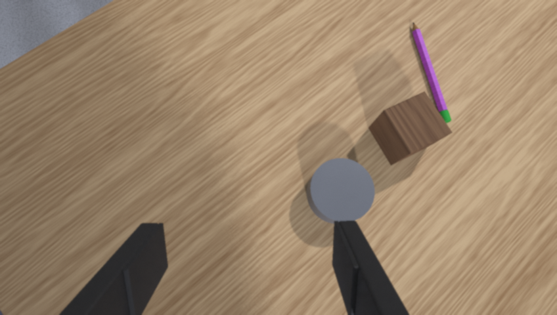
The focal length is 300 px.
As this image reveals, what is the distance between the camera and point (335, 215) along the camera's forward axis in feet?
0.90

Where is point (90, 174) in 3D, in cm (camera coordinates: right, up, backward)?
(-19.1, -1.8, -30.5)

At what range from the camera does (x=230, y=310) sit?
0.28 m

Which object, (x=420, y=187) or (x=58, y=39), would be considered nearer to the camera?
(x=420, y=187)

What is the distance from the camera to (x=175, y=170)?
0.31 meters

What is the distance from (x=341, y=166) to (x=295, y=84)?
0.11 metres

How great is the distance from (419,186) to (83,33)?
41.4 cm

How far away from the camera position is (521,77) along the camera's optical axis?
35.3 centimetres

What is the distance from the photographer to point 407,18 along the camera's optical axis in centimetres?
37.1

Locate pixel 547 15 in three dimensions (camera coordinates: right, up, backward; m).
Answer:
(0.340, 0.180, -0.379)

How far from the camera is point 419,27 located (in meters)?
0.37

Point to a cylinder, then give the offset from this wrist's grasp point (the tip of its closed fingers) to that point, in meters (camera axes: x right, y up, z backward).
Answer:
(340, 191), offset (0.069, 0.003, -0.160)

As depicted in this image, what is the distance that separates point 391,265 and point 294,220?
0.339ft

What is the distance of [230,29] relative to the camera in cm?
35.8

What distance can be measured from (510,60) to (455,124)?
116 millimetres

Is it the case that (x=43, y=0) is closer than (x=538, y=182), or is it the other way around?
(x=538, y=182)

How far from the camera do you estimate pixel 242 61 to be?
1.137 feet

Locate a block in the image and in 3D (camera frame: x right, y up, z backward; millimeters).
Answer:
[408,128], at (121, 27, -279)

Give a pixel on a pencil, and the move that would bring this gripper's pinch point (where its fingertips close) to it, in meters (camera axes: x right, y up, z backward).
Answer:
(431, 74), offset (0.184, 0.129, -0.221)

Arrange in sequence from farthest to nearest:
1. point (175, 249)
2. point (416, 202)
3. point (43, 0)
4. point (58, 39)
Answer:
point (43, 0) > point (58, 39) > point (416, 202) > point (175, 249)
